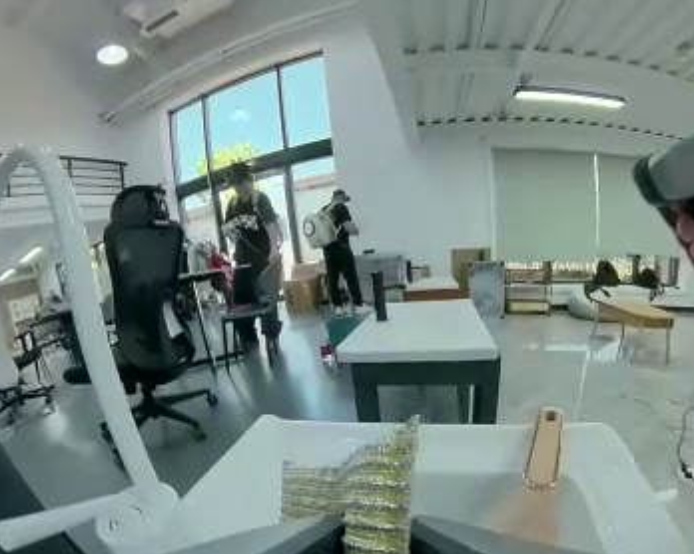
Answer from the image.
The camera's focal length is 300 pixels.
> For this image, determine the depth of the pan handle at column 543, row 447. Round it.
The depth is 24 centimetres.
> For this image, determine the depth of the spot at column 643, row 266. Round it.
The depth is 371 centimetres.
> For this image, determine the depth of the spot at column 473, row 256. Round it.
The depth is 431 centimetres.
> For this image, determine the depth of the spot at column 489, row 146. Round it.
The depth is 423 centimetres.
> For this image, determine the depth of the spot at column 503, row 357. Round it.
The depth is 243 centimetres.
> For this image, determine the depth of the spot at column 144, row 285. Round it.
The depth is 116 centimetres.
